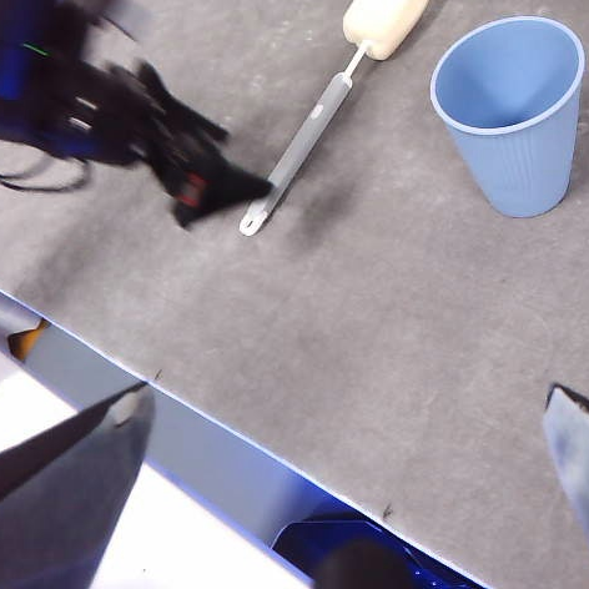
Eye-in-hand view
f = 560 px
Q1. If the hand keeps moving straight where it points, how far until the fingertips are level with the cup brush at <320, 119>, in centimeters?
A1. approximately 40.0 cm

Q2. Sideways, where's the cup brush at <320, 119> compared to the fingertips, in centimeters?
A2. left 2.8 cm

